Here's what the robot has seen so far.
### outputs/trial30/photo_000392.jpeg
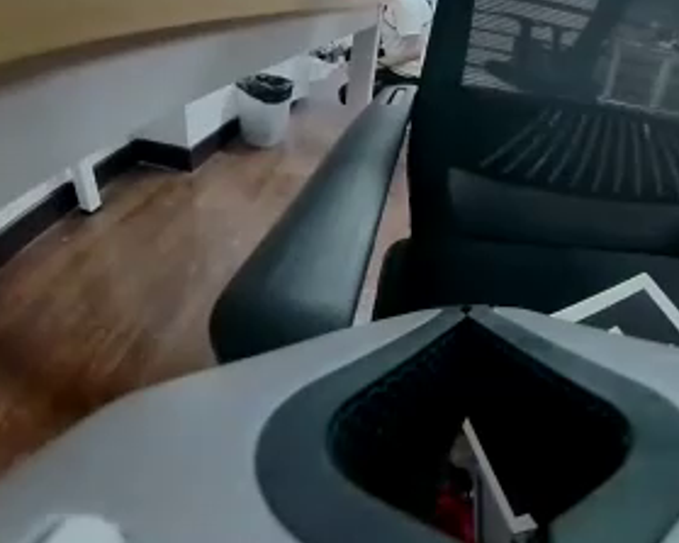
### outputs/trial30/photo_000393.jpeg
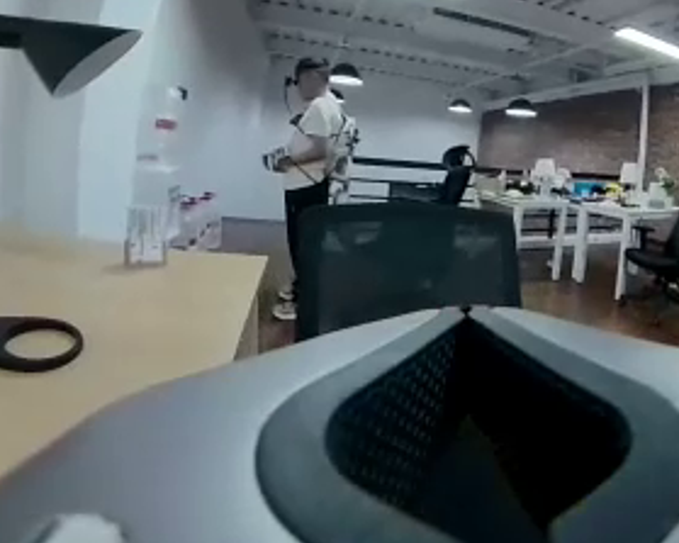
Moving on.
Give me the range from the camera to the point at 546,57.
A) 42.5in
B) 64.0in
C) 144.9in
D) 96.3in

C

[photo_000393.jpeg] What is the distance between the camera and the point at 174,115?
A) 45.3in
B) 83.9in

B

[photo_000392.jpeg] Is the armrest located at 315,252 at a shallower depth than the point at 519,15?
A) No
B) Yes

B

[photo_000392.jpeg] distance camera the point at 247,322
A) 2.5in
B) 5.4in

B

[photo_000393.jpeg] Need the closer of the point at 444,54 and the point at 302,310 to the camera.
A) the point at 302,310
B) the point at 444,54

A

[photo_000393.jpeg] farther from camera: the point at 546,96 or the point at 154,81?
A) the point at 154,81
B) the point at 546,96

B

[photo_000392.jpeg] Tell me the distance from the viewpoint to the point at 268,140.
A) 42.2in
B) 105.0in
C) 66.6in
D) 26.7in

C

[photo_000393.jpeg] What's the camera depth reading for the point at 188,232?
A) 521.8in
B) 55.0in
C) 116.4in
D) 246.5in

C

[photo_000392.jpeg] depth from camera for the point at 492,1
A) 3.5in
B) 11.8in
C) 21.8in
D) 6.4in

B

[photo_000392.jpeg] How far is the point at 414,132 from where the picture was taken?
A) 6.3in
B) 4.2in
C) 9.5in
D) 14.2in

D

